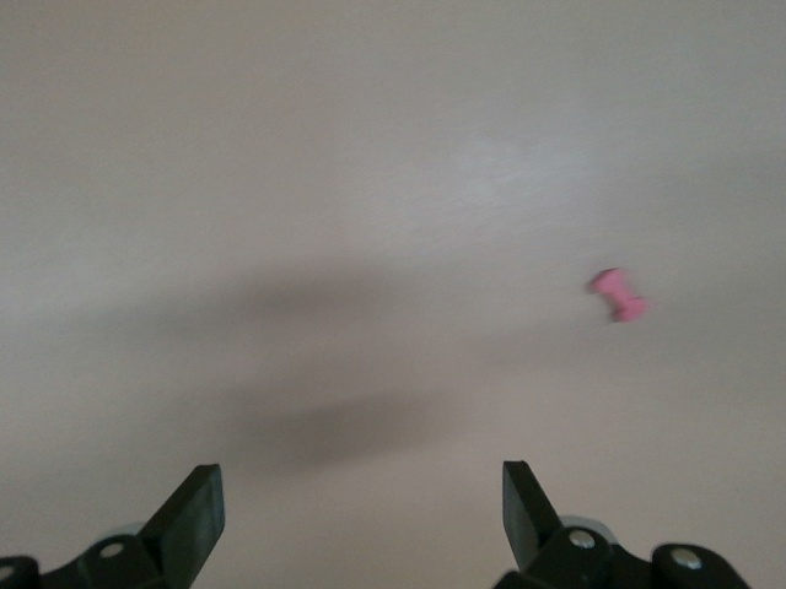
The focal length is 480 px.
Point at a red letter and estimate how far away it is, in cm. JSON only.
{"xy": [618, 296], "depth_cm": 28.5}
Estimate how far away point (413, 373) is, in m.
0.29
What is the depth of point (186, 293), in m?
0.28
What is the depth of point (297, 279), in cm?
28.1
